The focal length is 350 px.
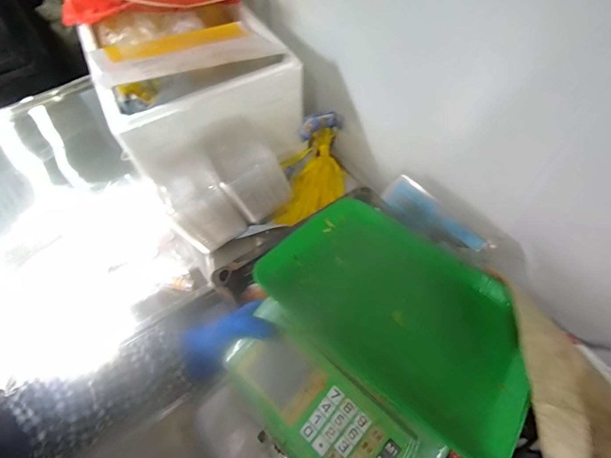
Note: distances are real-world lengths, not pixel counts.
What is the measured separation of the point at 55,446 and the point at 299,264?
1.041 ft

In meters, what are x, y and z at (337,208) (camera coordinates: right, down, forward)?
(0.046, -0.031, 0.514)

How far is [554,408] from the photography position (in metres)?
0.338

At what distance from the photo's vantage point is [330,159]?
3.109 feet

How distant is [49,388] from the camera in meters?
0.366

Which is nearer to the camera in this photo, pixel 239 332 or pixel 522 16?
pixel 239 332

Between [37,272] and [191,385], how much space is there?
26.76 inches

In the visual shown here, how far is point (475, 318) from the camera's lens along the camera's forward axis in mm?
441

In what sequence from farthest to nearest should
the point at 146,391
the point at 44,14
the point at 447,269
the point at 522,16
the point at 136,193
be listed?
the point at 44,14
the point at 136,193
the point at 522,16
the point at 447,269
the point at 146,391

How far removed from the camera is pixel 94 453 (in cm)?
111.9

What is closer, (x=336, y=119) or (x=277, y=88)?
(x=277, y=88)

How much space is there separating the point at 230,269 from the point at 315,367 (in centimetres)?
23.9

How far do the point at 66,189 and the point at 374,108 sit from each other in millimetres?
862

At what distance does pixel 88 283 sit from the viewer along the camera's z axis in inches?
33.91

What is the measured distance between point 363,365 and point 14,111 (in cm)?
143.8

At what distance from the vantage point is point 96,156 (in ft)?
3.850

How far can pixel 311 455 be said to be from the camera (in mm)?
360

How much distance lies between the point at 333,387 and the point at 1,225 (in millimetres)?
1154

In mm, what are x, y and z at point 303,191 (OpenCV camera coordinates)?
(-6, -101, 921)

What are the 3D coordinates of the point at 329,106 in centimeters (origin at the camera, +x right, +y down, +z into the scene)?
(6.3, -33.7, 94.9)

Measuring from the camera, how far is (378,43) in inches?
32.62

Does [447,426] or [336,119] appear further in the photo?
[336,119]

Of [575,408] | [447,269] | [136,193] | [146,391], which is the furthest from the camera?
[136,193]
